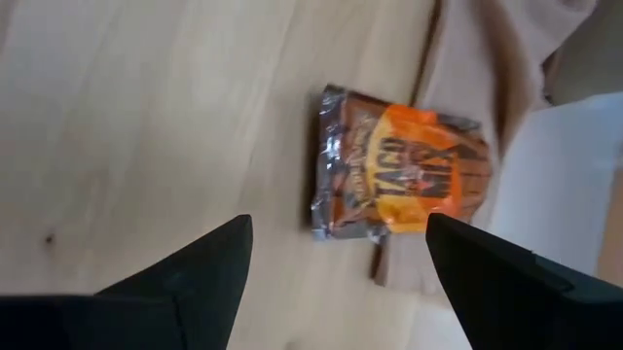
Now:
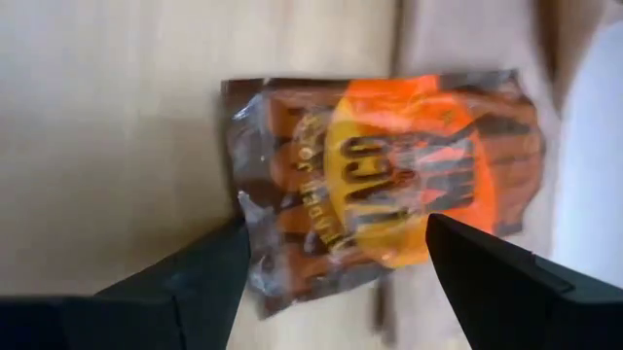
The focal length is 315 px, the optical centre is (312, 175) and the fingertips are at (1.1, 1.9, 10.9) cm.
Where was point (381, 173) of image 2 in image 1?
[398, 164]
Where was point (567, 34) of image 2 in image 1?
[511, 110]
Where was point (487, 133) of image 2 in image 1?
[460, 155]
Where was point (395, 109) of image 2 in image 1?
[411, 127]
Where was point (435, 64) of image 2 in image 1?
[436, 107]
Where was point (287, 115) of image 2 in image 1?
[352, 114]
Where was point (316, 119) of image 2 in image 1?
[368, 121]
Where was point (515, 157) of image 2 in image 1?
[474, 174]
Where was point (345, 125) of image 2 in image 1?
[382, 130]
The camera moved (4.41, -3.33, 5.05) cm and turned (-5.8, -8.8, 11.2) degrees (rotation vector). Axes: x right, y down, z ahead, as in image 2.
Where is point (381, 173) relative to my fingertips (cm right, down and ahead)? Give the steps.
Same point in image 1: (398, 164)
Lens distortion: small
With the camera's turn undone = (398, 164) rotated by (5.8, 8.8, -11.2) degrees = (446, 108)
Shift in x = 446 − 381 = 65 px
Pixels from centre = 446 − 312 = 134 px
Depth = (focal length × move right − pixels from centre × move ahead) / shift = (315 × 4.41 − 134 × 5.05) / 65 = (1389.15 − 676.7) / 65 = 712.45 / 65 = 11.0 cm
Right of the camera = (x − centre x) × depth / focal length = (381 − 312) × 11.0 / 315 = 2.4 cm
Down from the camera = (y − centre y) × depth / focal length = (173 − 175) × 11.0 / 315 = -0.1 cm
From the fingertips = (right, down, depth) − fingertips = (2.4, -0.1, 11.0) − (1.1, 1.9, 10.9) = (1.3, -2.0, 0.1) cm
Between the fingers? maybe
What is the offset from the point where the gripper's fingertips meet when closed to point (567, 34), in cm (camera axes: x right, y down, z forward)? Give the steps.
Same point in image 1: (511, 110)
Lens distortion: small
With the camera's turn undone = (511, 110) rotated by (5.8, 8.8, -11.2) degrees = (572, 17)
Shift in y = 17 − 34 = -17 px
Pixels from centre = 17 − 175 = -158 px
Depth = (focal length × move down − pixels from centre × move ahead) / shift = (315 × (-3.33) − (-158) × 5.05) / (-17) = (-1048.95 − (-797.9)) / (-17) = -251.05 / (-17) = 14.8 cm
Right of the camera = (x − centre x) × depth / focal length = (567 − 312) × 14.8 / 315 = 12.0 cm
Down from the camera = (y − centre y) × depth / focal length = (34 − 175) × 14.8 / 315 = -6.6 cm
From the fingertips = (right, down, depth) − fingertips = (12.0, -6.6, 14.8) − (1.1, 1.9, 10.9) = (10.9, -8.5, 3.9) cm
Between the fingers? no
